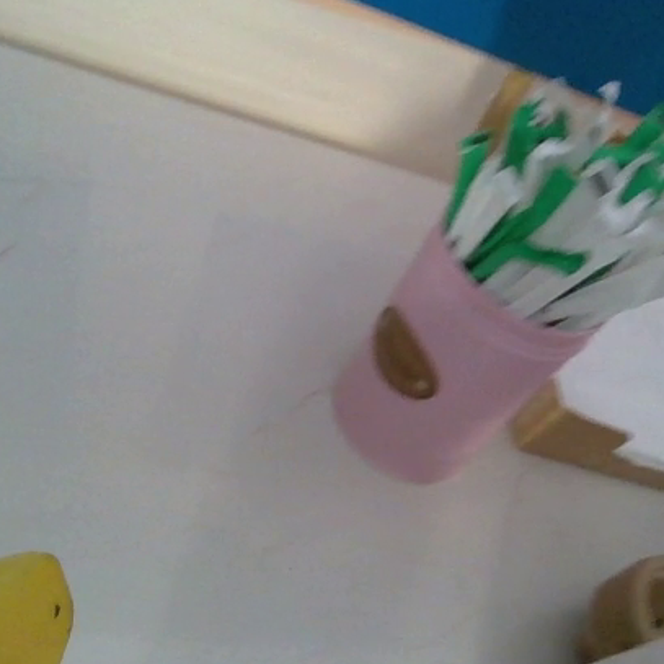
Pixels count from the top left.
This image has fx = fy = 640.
How far are you from the smooth pink cup at 491,358? Measure from the fingertips. Give it in inches.
Answer: approx. 9.2 inches
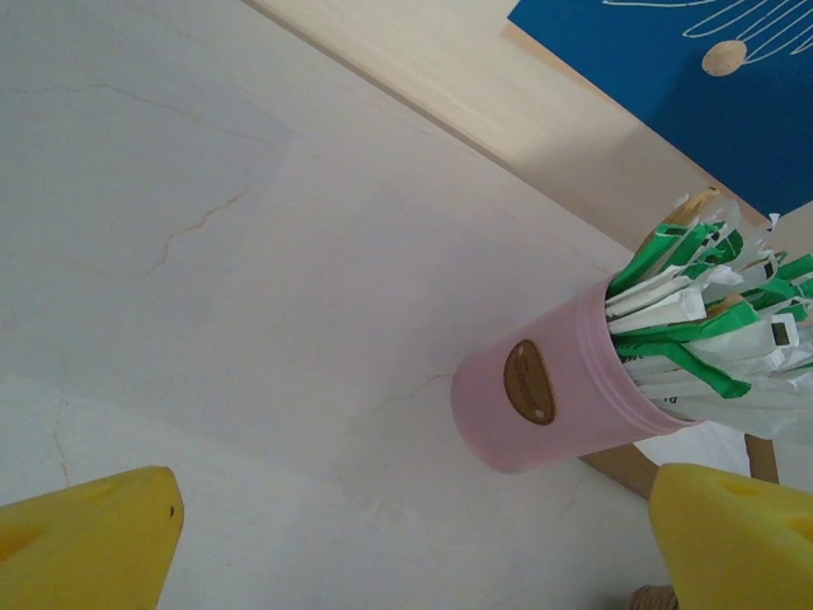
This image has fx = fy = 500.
How far are you from the small brown oval label at 529,390? Measure from the fingertips. Give it in inches.
Answer: approx. 9.8 inches
